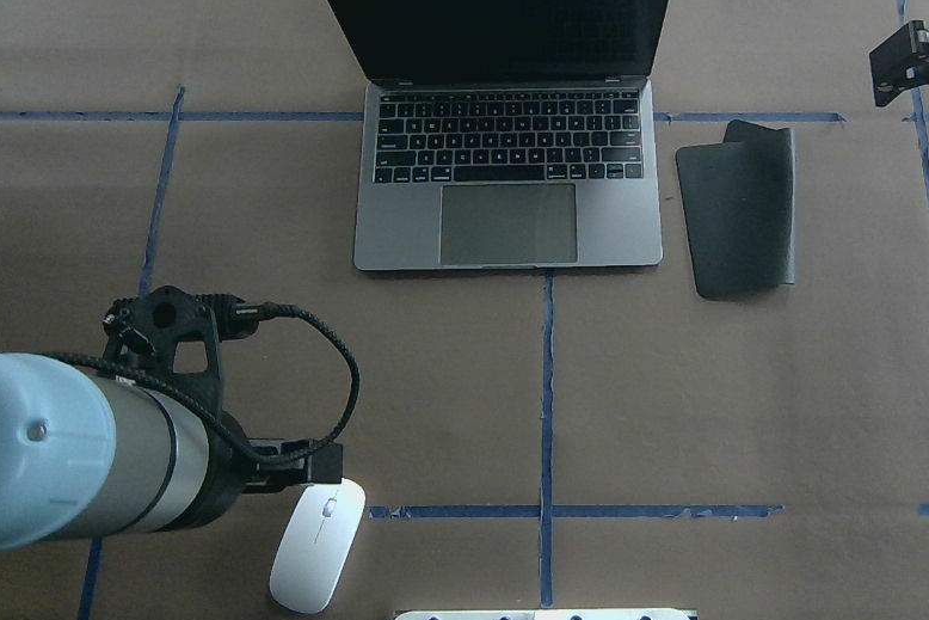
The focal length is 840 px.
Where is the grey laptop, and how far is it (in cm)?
(508, 122), 89.0 cm
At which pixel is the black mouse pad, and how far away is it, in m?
(739, 189), 0.862 m
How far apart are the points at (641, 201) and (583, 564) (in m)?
0.349
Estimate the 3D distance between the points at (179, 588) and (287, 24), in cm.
57.8
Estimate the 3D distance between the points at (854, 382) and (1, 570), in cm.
78.9
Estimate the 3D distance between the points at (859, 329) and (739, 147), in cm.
22.2
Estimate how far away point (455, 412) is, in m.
0.789
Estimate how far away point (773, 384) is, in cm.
79.8
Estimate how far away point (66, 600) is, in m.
0.728
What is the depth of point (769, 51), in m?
0.932
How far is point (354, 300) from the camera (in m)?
0.825
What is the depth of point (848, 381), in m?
0.800
